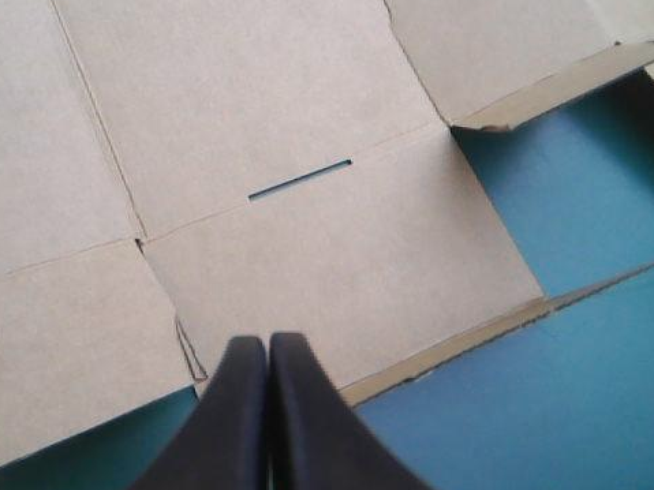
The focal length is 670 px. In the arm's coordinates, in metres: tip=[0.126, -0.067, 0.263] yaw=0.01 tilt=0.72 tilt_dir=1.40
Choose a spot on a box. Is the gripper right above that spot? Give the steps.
Box: pixel (225, 64)
Spot straight below the gripper: (200, 424)
Error right in the picture ≈ 0.012 m
Error up in the picture ≈ 0.178 m
Picture right, in the arm's axes = (cos(yaw), sin(yaw)) = (cos(0.01), sin(0.01)) = (1.000, 0.010)
Picture up, in the arm's axes = (-sin(yaw), cos(yaw)) = (-0.010, 1.000)
Move = error right · picture right + error up · picture up = 0.012 · (1.000, 0.010) + 0.178 · (-0.010, 1.000) = (0.010, 0.178) m
Goal = tip + move = (0.126, -0.067) + (0.010, 0.178) = (0.136, 0.111) m
Distance to move = √(0.010² + 0.178²) = 0.178 m
Lined up (within 0.02 m)? 0.178 ≥ 0.02, so no
